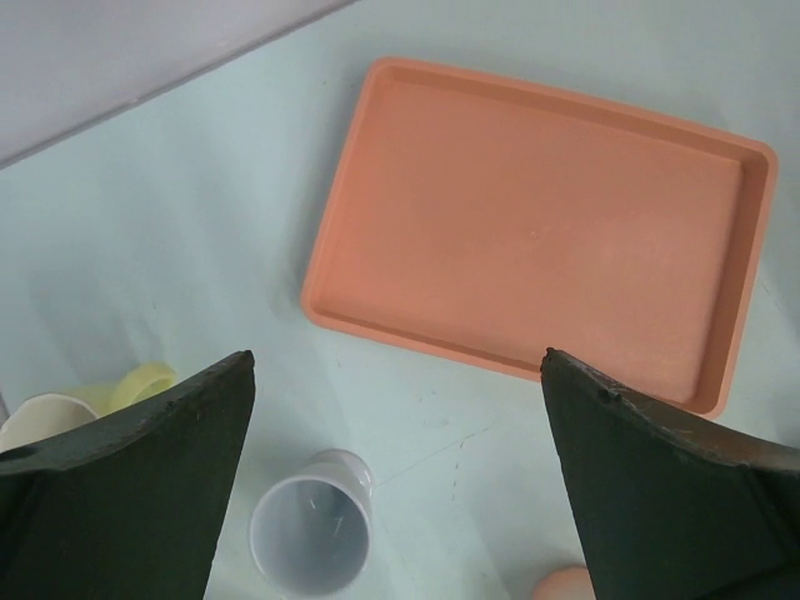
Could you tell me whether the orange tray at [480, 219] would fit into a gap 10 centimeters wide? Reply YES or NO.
NO.
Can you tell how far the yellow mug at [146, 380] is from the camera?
Roughly 33.6 centimeters.
